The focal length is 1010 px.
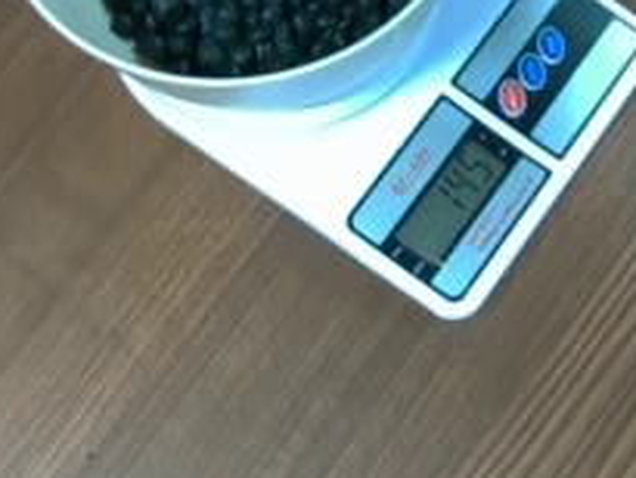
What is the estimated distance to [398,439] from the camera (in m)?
0.40

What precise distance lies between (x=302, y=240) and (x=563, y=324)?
11.3cm

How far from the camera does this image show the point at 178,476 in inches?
16.04

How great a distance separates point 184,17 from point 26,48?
0.10 meters

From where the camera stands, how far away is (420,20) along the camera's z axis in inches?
14.14

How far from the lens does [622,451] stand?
38.4cm

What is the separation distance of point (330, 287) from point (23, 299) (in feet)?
0.41

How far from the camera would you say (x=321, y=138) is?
409mm

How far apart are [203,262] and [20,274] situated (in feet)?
0.25

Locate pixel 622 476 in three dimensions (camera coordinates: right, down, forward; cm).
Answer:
(12.0, 9.4, 38.1)

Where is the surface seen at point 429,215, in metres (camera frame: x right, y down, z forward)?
(0.046, -0.009, 0.401)

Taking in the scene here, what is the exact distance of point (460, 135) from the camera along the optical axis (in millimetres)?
405

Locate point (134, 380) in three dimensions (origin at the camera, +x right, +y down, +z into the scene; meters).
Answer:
(-0.071, 0.057, 0.420)

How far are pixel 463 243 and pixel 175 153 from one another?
132 millimetres

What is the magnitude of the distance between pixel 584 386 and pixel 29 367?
22.4cm

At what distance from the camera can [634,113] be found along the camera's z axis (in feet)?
1.38

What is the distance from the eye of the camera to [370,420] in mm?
402

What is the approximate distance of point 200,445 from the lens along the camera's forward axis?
0.41 meters
